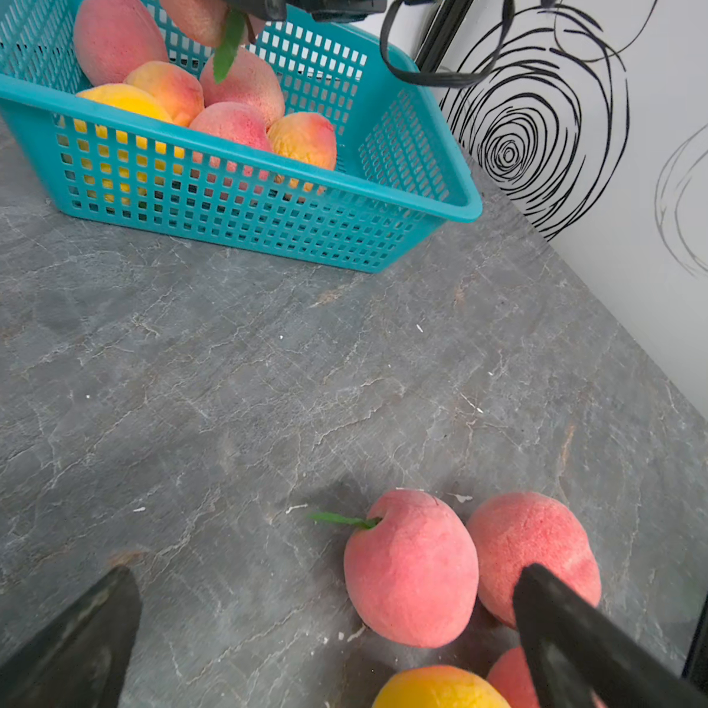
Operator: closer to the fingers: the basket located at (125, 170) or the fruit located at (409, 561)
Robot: The fruit
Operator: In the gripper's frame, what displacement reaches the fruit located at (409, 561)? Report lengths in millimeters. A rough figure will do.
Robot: 41 millimeters to the right, 84 millimeters down, 69 millimeters forward
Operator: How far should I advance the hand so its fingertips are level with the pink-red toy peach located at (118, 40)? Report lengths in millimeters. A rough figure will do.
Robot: Roughly 338 millimeters
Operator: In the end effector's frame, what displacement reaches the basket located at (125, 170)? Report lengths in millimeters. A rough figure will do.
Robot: 133 millimeters to the left, 73 millimeters up, 226 millimeters forward
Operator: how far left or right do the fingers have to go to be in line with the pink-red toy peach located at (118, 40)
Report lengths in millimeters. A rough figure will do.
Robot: 170 millimeters to the left
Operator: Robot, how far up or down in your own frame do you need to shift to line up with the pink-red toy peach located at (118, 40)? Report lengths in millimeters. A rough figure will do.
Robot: 160 millimeters up
